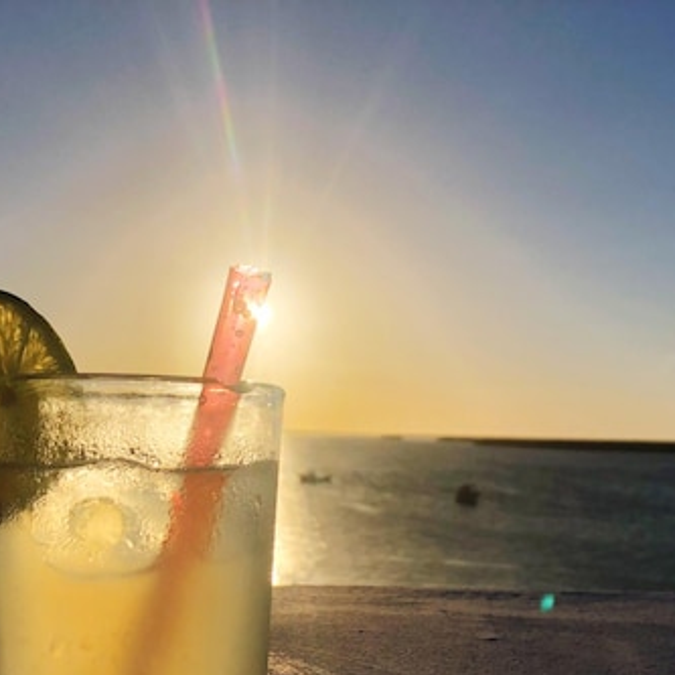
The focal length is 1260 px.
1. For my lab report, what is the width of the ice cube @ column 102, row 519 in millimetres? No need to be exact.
My estimate is 31 millimetres.
